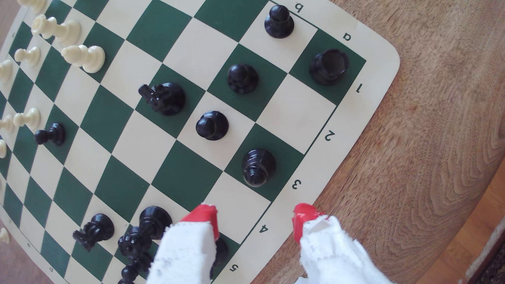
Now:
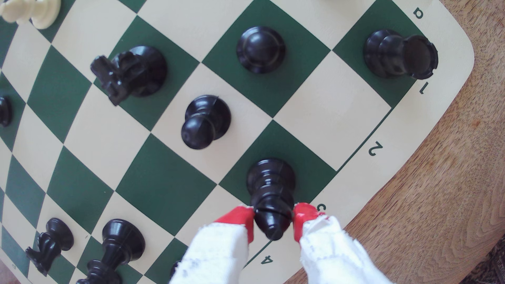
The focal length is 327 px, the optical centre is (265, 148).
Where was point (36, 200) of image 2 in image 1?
[83, 201]
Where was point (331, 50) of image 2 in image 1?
[288, 73]
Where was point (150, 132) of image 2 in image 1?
[176, 139]
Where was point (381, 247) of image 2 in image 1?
[352, 214]
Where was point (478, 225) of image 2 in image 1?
[441, 194]
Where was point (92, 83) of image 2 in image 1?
[134, 109]
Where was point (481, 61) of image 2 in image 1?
[409, 60]
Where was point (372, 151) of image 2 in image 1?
[327, 138]
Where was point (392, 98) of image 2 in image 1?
[335, 99]
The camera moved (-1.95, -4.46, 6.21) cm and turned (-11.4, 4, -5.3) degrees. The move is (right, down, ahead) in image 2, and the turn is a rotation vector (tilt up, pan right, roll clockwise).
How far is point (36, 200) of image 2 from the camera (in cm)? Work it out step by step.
Same point in image 1: (83, 201)
Lens distortion: too large to triangulate
Depth by eye ≈ 14.4 cm
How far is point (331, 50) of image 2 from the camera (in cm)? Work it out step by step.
Same point in image 1: (288, 73)
Lens distortion: too large to triangulate
Depth by eye ≈ 12.3 cm
